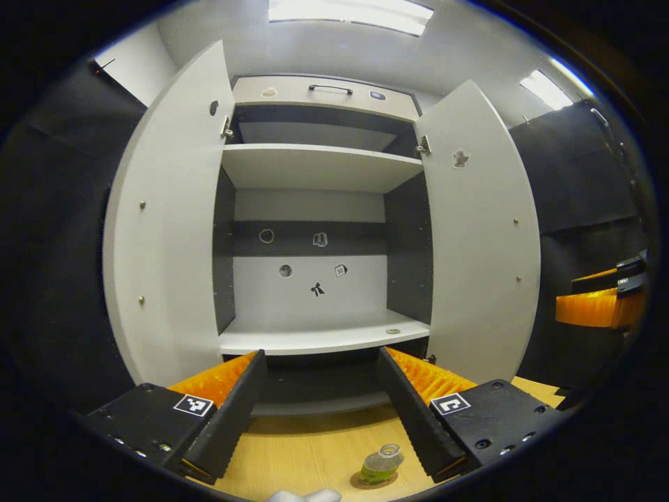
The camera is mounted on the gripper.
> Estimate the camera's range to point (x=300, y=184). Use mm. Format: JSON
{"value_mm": 624}
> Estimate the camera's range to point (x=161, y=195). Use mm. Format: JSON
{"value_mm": 165}
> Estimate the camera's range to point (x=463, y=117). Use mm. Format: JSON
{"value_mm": 316}
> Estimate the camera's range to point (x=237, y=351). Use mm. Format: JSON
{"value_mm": 363}
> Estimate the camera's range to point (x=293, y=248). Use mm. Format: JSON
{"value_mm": 662}
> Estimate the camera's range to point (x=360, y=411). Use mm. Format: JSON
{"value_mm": 475}
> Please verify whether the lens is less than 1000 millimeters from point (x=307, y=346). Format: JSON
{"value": true}
